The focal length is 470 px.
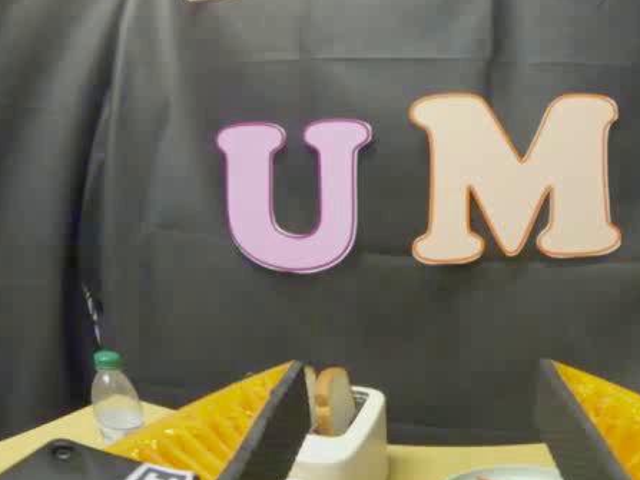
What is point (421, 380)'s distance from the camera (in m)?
0.755

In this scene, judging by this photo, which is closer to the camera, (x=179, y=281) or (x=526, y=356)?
(x=526, y=356)

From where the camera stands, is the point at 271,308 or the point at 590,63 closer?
the point at 590,63

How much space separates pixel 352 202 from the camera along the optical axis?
77.6 cm

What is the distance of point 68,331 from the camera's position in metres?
0.913

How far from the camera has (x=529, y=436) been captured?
2.283 ft

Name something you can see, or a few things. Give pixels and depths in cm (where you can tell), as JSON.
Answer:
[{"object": "water bottle", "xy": [116, 397]}, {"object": "white toaster", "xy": [337, 476], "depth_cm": 40.6}]

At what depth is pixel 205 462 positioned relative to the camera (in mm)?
94

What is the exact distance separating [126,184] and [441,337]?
27.48 inches

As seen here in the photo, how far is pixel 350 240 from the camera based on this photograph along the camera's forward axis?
78.1 cm

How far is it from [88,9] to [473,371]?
117.1cm

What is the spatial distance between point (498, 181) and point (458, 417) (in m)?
0.471

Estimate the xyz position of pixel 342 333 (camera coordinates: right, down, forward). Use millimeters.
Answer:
(34, 183, 795)

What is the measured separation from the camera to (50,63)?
83.9 cm

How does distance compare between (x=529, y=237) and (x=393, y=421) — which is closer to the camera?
(x=529, y=237)

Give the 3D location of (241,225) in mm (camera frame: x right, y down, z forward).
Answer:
(-145, -27, 849)

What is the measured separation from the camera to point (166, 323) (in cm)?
91.8

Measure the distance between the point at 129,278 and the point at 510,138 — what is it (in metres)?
0.796
